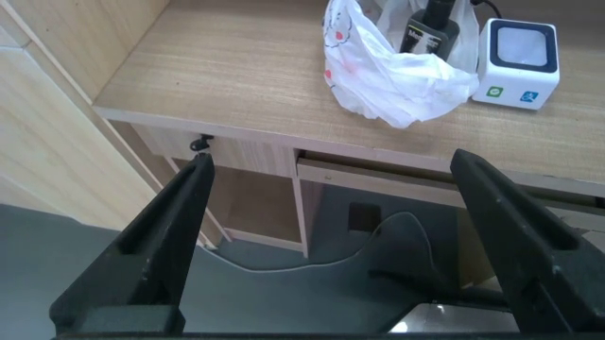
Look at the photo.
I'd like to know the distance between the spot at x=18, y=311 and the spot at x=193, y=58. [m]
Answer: 1.121
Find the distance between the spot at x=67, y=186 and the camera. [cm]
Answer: 77.5
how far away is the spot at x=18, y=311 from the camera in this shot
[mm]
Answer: 1032
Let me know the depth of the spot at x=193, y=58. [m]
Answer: 0.531
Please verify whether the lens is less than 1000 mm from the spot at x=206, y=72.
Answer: Yes.
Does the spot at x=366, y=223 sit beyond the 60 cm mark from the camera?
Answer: Yes.
